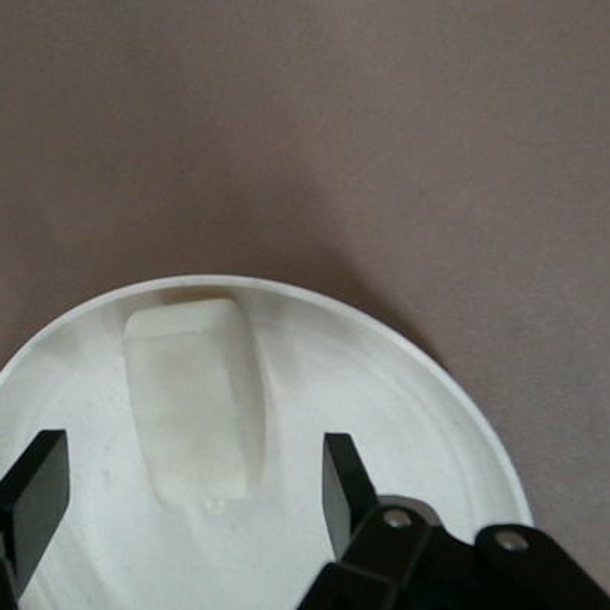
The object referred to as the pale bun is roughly 6.4 cm long.
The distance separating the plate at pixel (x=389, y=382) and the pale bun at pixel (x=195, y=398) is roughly 6.4 cm.
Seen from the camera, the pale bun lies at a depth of 17.2 cm.
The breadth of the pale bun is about 4.4 cm.
